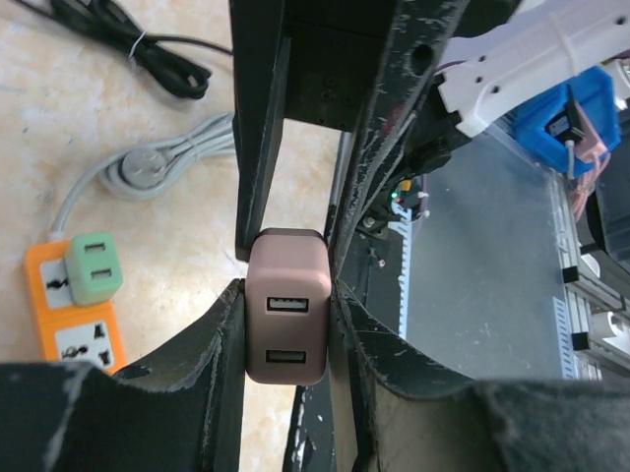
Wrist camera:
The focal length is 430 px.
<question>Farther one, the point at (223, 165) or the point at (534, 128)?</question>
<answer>point at (534, 128)</answer>
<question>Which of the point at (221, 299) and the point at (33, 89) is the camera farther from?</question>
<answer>point at (33, 89)</answer>
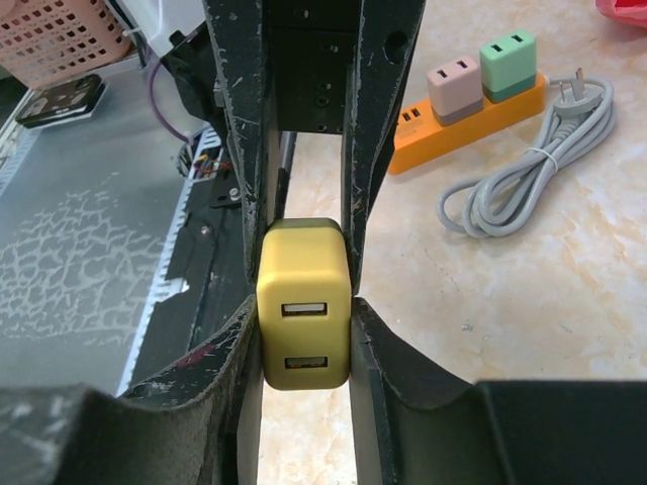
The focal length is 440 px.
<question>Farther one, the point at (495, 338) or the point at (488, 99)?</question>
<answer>point at (488, 99)</answer>
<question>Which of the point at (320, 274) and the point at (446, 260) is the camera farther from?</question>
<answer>point at (446, 260)</answer>
